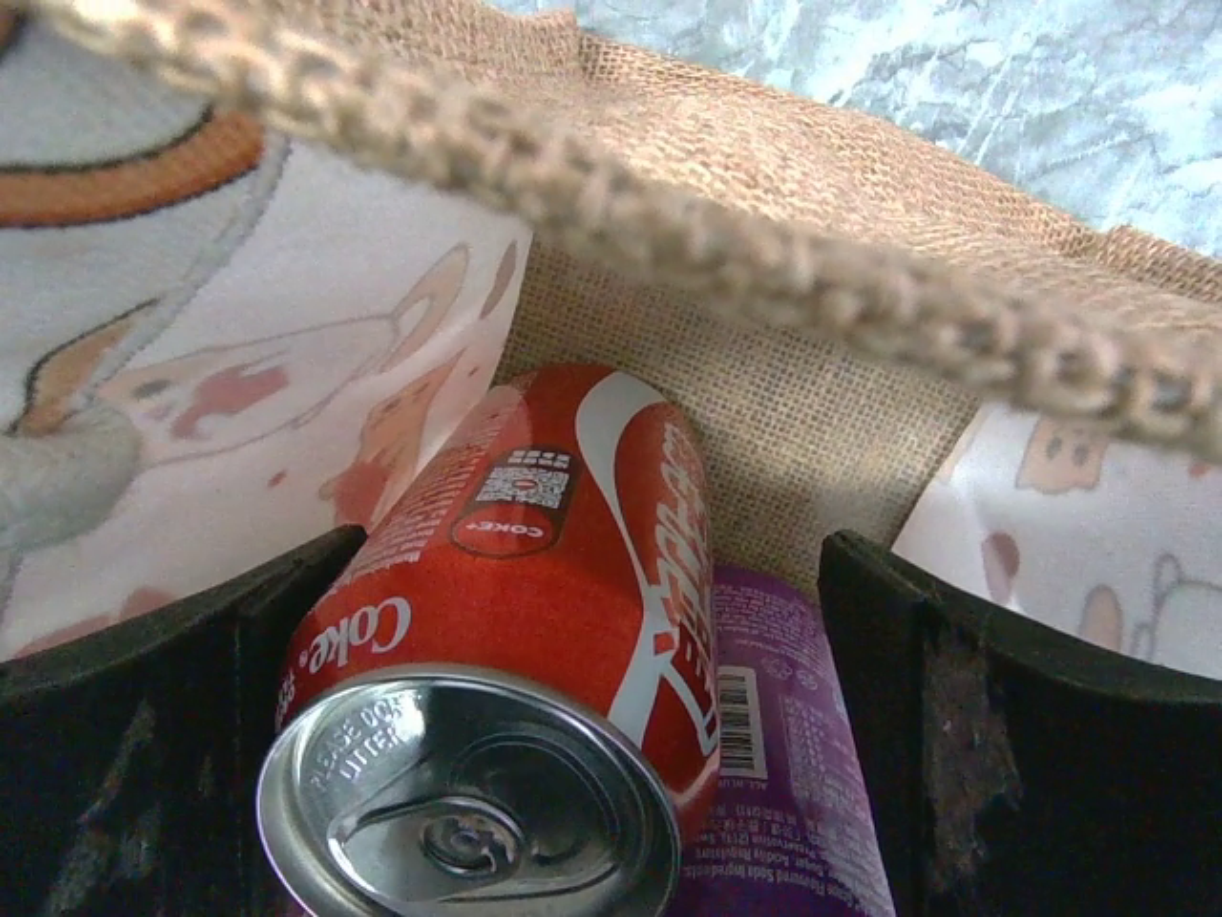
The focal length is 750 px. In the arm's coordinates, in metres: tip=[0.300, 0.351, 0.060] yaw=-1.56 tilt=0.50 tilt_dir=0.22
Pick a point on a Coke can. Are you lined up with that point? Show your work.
Coke can: at (499, 725)
Where the gripper would land: (609, 537)
Error right in the picture ≈ -0.005 m
Error up in the picture ≈ 0.008 m (measured parallel to the ground, though from here the point appears below the landing spot)
Picture right, in the arm's axes = (cos(yaw), sin(yaw)) = (cos(-1.56), sin(-1.56)) = (0.011, -1.000)
Picture up, in the arm's axes = (-sin(yaw), cos(yaw)) = (1.000, 0.011)
Move = error right × picture right + error up × picture up = -0.005 × (0.011, -1.000) + 0.008 × (1.000, 0.011) = (0.008, 0.005) m
Target = tip + move = (0.300, 0.351) + (0.008, 0.005) = (0.308, 0.356) m
Length of the move = √(0.008² + 0.005²) = 0.009 m
Lined up (within 0.02 m)? 0.009 < 0.02, so yes
